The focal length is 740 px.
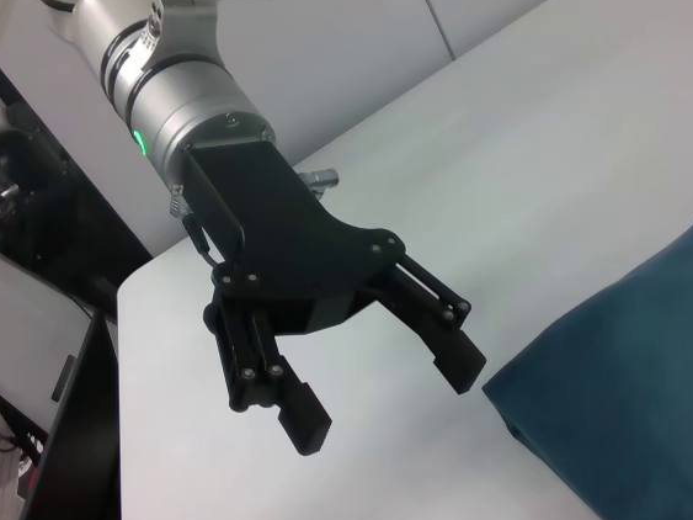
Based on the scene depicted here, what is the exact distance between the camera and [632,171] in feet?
1.592

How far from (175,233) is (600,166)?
0.474 metres

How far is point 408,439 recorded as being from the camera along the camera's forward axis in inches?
16.01

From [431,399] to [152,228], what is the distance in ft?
1.560

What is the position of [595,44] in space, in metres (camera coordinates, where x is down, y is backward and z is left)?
(-0.189, -0.657, -0.218)

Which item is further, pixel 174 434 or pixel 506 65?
pixel 506 65

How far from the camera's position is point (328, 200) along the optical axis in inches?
27.19

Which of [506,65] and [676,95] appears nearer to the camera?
[676,95]

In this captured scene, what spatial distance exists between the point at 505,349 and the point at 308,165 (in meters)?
0.417

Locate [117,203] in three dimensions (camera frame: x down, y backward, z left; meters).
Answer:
(-0.059, -0.784, 0.239)

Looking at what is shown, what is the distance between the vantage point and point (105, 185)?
0.771m

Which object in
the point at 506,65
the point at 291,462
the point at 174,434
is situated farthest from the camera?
the point at 506,65

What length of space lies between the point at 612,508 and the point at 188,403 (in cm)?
32.4

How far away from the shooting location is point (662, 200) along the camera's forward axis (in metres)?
0.448

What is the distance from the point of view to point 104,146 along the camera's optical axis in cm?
75.1

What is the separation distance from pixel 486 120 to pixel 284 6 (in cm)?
24.9

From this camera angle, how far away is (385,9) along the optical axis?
0.781 meters

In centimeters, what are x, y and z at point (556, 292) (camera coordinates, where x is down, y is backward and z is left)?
(1.9, -43.2, -12.2)

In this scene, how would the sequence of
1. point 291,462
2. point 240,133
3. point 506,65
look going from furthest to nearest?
point 506,65 → point 291,462 → point 240,133

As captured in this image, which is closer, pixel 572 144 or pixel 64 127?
pixel 572 144

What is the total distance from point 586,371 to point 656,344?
36 millimetres

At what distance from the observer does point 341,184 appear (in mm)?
702

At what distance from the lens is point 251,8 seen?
2.435 feet
